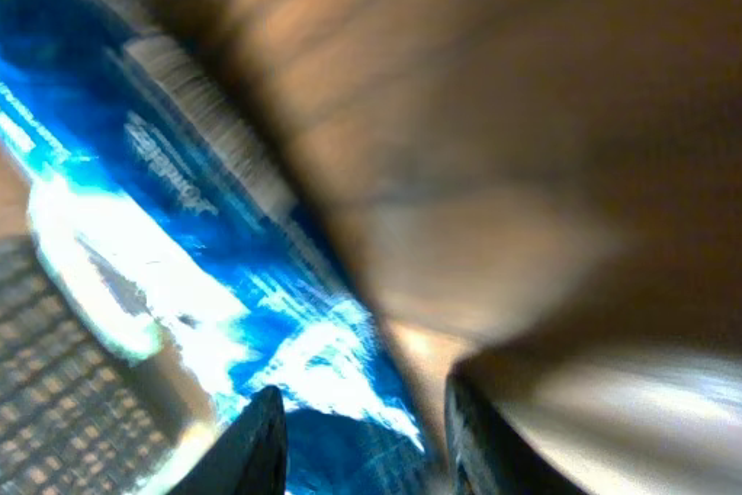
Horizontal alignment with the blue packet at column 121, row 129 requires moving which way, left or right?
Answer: left
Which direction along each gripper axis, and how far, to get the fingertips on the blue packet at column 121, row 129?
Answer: left by 0.043 m / up by 0.054 m / forward by 0.016 m
